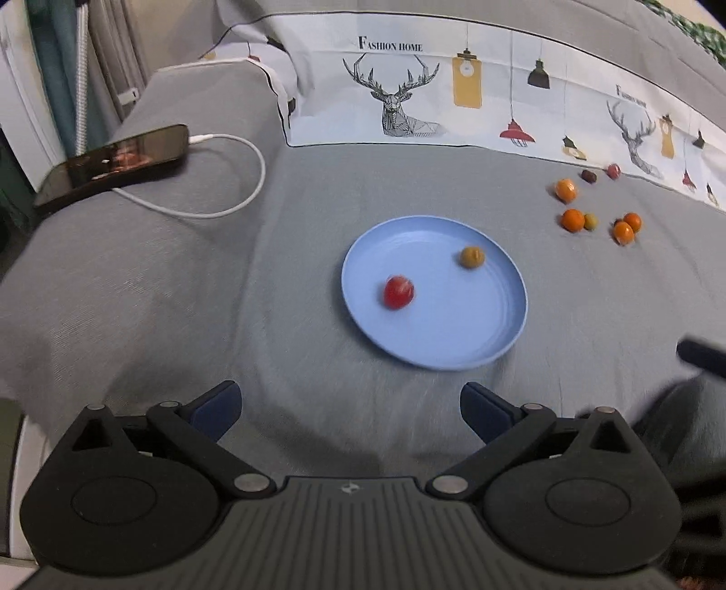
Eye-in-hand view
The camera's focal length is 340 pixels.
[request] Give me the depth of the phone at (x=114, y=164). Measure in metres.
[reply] 0.227 m
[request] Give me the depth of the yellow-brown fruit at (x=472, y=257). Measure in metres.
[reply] 0.360 m
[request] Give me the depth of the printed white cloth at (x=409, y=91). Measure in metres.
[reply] 0.563 m
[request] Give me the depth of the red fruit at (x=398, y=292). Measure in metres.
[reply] 0.330 m
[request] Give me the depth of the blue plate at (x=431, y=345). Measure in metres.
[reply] 0.320 m
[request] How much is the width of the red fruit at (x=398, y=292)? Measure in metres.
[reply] 0.032 m
